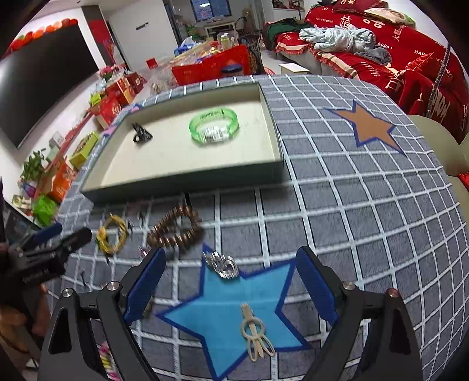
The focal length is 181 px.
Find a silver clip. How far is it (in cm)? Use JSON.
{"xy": [222, 265], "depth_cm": 15.3}
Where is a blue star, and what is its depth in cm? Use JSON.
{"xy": [234, 302], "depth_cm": 13.6}
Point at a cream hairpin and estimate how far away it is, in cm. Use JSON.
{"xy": [255, 331], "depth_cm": 11.6}
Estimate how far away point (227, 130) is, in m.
0.245
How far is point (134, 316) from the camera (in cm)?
6.1
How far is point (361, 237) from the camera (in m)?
0.140
